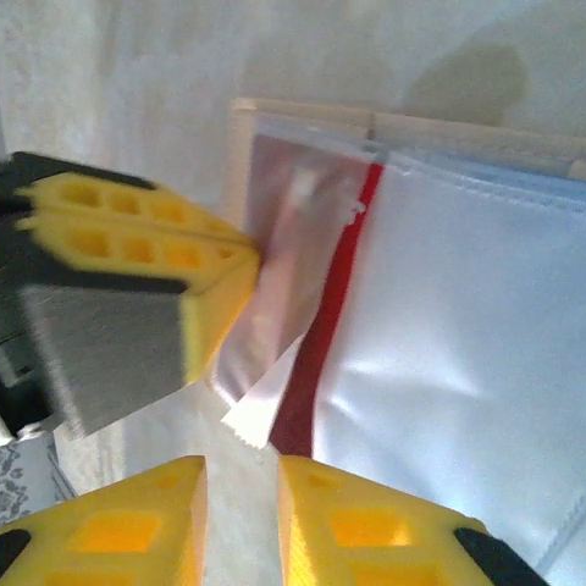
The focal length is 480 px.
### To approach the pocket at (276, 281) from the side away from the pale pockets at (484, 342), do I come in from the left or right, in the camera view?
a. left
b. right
a. left

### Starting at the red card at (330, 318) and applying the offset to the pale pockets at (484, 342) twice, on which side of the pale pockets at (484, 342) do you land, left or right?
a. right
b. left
a. right

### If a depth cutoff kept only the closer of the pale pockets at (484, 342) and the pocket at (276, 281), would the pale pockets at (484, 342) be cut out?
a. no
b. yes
a. no

